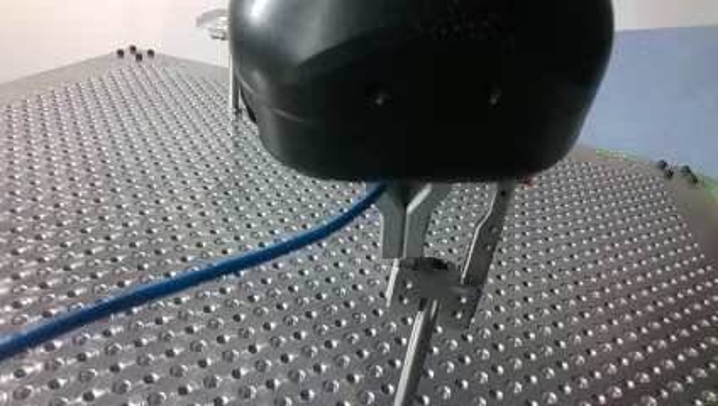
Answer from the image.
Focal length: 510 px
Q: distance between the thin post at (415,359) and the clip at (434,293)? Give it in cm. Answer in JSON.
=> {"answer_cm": 3.8}
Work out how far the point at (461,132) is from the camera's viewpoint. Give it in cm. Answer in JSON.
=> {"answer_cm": 8.3}
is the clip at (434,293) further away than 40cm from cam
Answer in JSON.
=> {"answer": false}
